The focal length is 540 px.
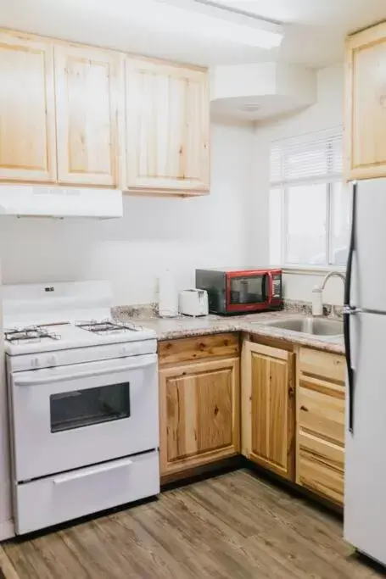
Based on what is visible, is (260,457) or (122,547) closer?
(122,547)

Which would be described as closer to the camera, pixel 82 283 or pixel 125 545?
pixel 125 545

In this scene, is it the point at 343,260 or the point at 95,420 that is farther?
the point at 343,260

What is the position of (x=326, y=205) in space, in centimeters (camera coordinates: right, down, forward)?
(87, -55, 354)

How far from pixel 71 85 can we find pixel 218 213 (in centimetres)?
140

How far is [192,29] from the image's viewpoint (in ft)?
8.76

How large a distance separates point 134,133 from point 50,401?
1.53m

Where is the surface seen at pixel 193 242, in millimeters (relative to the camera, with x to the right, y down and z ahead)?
(6, -329, 3768)

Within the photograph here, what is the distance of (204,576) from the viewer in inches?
88.5

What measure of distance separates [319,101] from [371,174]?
0.91m

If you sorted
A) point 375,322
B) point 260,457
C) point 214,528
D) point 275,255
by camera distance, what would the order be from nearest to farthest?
point 375,322 → point 214,528 → point 260,457 → point 275,255

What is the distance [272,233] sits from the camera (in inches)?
154

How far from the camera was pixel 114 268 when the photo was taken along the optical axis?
3.44m

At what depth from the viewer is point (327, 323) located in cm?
332

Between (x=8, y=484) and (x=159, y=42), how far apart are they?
2346 millimetres

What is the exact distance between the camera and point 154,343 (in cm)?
283

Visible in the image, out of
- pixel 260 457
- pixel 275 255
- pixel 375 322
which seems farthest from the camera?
pixel 275 255

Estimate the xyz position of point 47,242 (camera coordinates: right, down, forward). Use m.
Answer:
(-0.86, -0.28, 3.21)

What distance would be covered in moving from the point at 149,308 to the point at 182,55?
1539mm

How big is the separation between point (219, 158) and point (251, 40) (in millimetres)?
1126

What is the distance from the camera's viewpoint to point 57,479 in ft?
8.46

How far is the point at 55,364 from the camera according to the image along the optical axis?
254cm

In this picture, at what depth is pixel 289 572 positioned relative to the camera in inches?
89.4
